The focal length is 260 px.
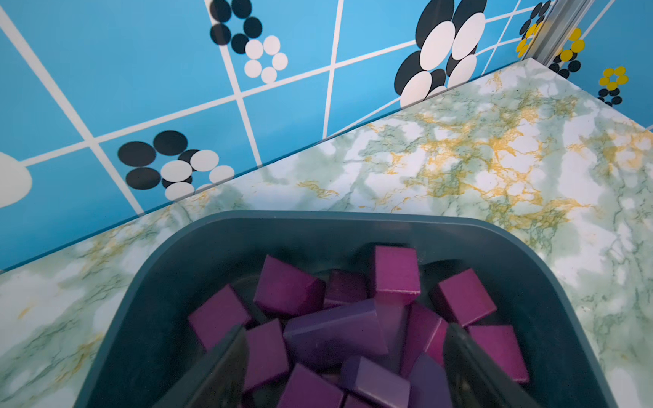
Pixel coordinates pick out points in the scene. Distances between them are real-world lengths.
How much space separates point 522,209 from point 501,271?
11.2cm

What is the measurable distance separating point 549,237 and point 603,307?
6.1 centimetres

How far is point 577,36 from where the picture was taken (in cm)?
38.5

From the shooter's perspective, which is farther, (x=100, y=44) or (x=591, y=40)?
(x=591, y=40)

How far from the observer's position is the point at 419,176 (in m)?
0.269

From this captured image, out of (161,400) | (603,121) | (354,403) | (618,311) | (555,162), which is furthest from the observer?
(603,121)

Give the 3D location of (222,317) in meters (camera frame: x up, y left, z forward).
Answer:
(-0.067, 0.065, 0.170)

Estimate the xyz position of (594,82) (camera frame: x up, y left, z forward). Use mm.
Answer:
(187, -442, 387)

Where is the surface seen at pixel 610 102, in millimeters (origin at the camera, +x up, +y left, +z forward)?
(153, -459, 380)

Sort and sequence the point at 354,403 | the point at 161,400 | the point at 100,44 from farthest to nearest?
the point at 100,44 → the point at 354,403 → the point at 161,400

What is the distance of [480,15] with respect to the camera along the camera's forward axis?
0.309m

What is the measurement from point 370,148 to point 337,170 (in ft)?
0.160

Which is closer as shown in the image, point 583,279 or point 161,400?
point 161,400

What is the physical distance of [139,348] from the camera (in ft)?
0.476

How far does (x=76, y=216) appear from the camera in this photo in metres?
0.229

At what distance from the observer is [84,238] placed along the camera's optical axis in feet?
0.805

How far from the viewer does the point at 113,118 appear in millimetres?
192

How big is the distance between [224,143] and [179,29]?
0.096 m

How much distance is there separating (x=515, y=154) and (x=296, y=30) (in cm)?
27.1

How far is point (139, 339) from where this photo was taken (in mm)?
145

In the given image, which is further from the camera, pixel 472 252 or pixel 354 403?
pixel 472 252

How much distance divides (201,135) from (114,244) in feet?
0.363

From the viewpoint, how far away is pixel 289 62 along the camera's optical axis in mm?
228
